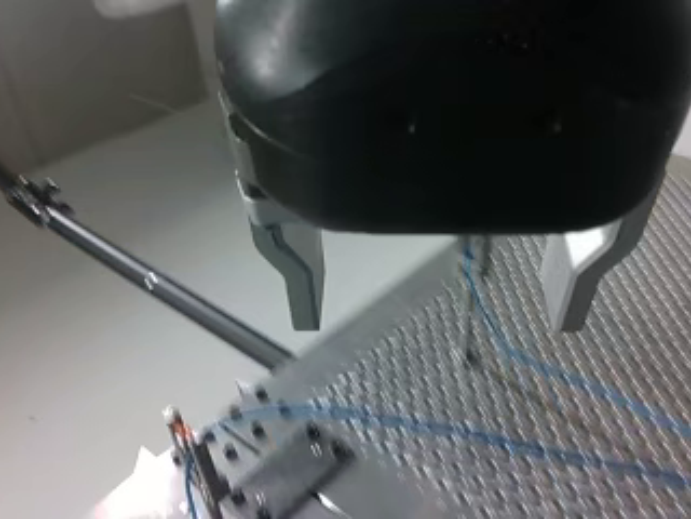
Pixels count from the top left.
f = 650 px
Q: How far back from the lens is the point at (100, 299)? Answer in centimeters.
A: Seen from the camera, the point at (100, 299) lies at a depth of 190.1 centimeters.
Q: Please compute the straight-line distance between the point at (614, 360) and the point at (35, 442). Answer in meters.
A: The vector from the point at (614, 360) to the point at (35, 442) has a length of 1.331 meters.
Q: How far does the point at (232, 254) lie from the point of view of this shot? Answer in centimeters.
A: Relative to the camera, the point at (232, 254) sits at a depth of 201.0 centimeters.
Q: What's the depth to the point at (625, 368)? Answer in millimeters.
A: The estimated depth of the point at (625, 368) from the camera is 595 millimeters.
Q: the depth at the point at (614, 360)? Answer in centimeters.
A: Relative to the camera, the point at (614, 360) sits at a depth of 60.4 centimeters.
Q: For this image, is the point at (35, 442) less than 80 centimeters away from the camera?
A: No.
